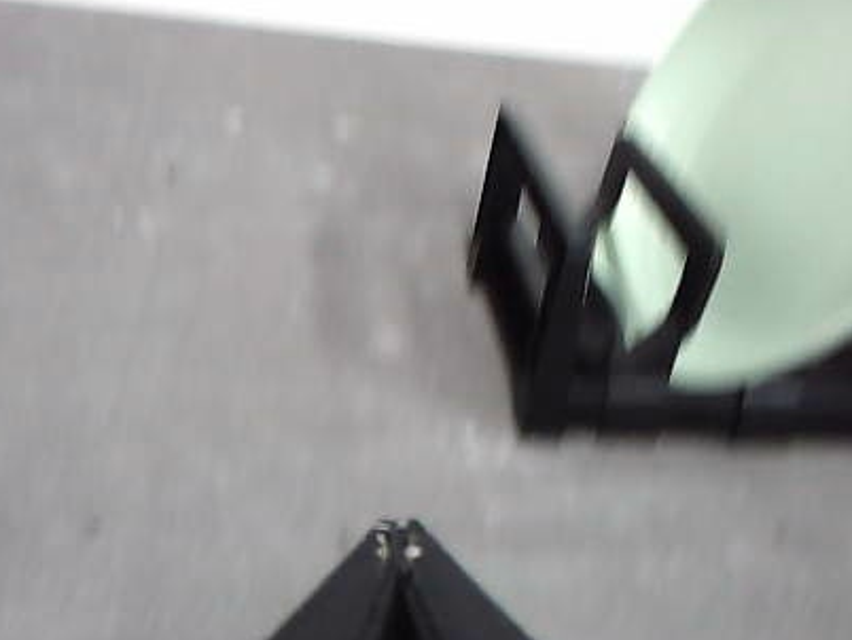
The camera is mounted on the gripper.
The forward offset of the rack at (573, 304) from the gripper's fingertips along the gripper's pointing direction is 19.3 cm.
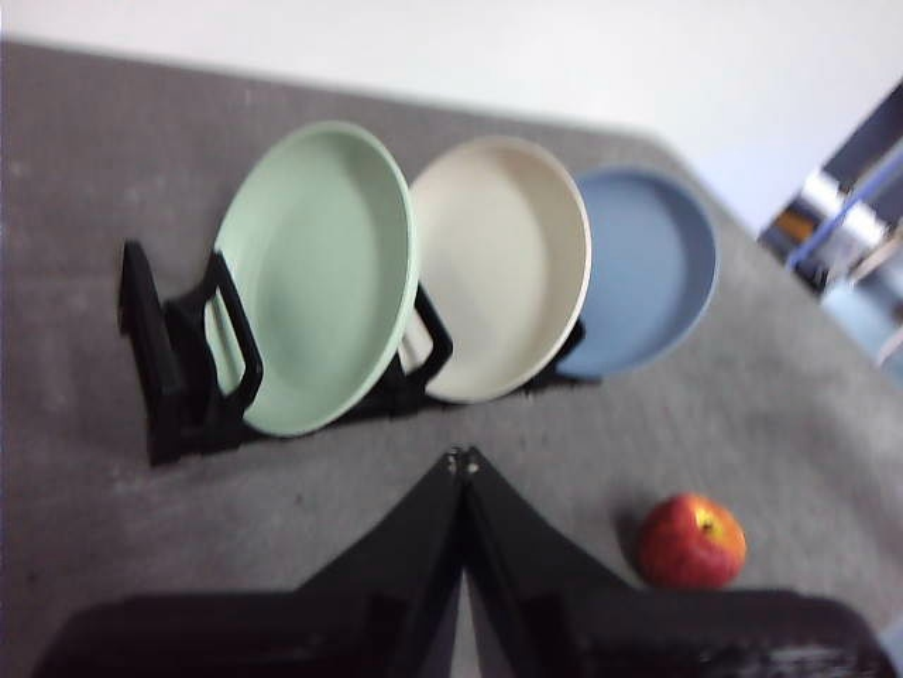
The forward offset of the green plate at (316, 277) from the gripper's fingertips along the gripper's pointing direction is 29.5 cm.
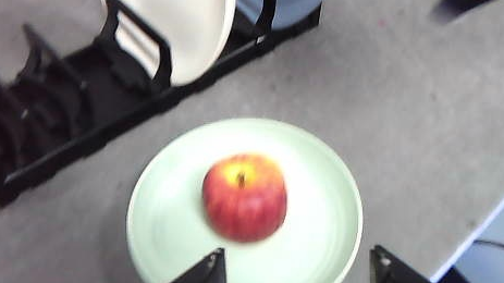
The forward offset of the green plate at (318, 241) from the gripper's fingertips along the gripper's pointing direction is 26.8 cm.
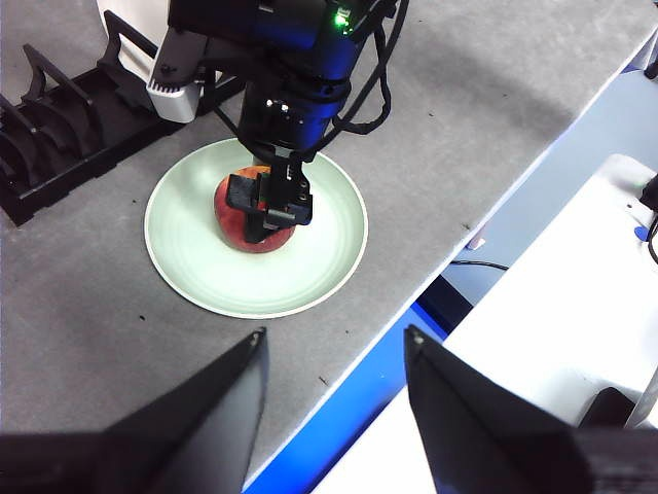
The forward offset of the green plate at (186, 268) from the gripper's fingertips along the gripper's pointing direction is 26.1 cm.
